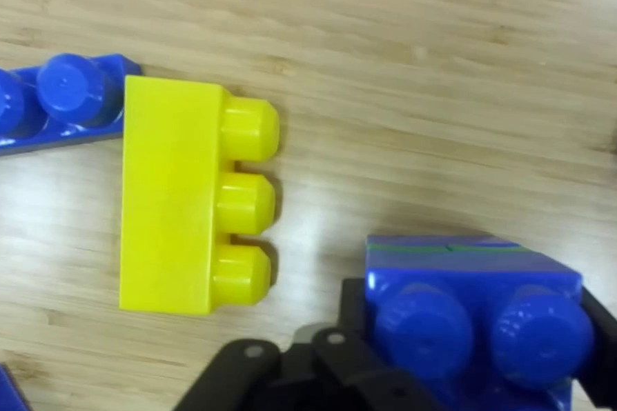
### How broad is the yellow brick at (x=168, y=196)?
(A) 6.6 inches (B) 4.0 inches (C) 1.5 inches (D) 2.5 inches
(D)

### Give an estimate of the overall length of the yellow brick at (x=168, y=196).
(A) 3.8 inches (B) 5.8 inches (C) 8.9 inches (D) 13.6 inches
(A)

